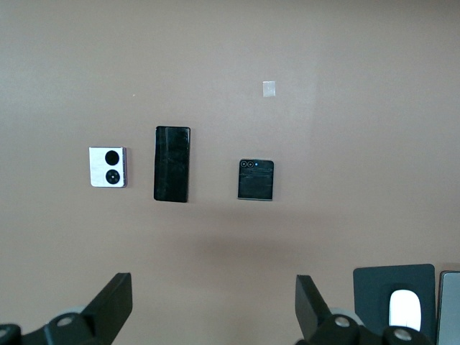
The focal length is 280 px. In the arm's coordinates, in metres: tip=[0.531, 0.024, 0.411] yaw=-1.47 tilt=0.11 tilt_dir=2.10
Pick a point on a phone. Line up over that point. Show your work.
Phone: at (171, 139)
Spot straight below the gripper: (246, 179)
Error right in the picture ≈ -0.153 m
Error up in the picture ≈ 0.084 m
Picture right, in the arm's axes = (cos(yaw), sin(yaw)) = (cos(-1.47), sin(-1.47)) = (0.101, -0.995)
Picture up, in the arm's axes = (-sin(yaw), cos(yaw)) = (0.995, 0.101)
Move = error right × picture right + error up × picture up = -0.153 × (0.101, -0.995) + 0.084 × (0.995, 0.101) = (0.068, 0.161) m
Target = tip + move = (0.531, 0.024) + (0.068, 0.161) = (0.599, 0.185) m
Length of the move = √(0.068² + 0.161²) = 0.175 m
Lined up already (within 0.02 m)? 0.175 ≥ 0.02, so no
